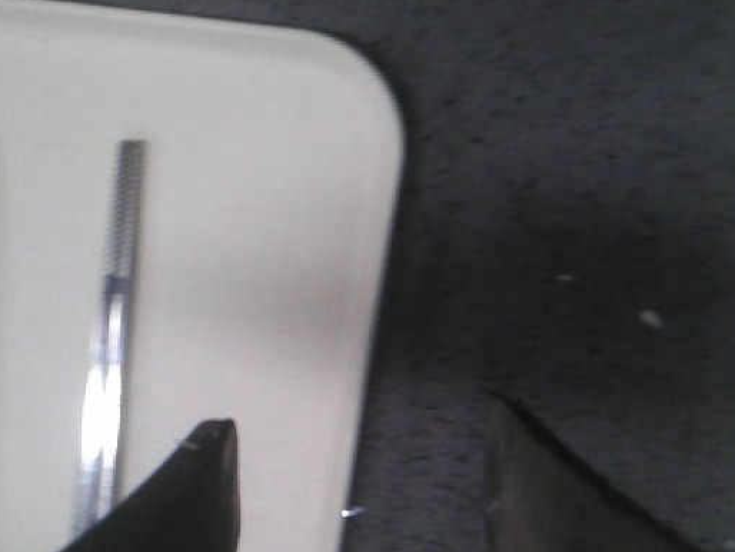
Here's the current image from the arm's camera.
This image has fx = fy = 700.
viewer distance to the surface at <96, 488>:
21.9 cm.
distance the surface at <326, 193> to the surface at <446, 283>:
4.7 cm.
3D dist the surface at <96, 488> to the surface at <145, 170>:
9.9 cm.
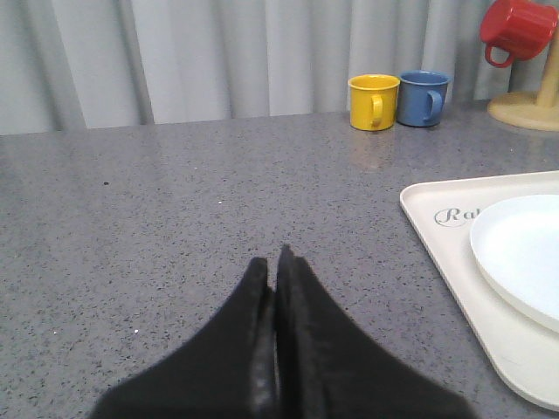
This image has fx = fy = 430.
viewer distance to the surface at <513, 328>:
31.0 cm.
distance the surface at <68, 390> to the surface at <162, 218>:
20.8 cm.
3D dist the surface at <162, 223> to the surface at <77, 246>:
8.4 cm.
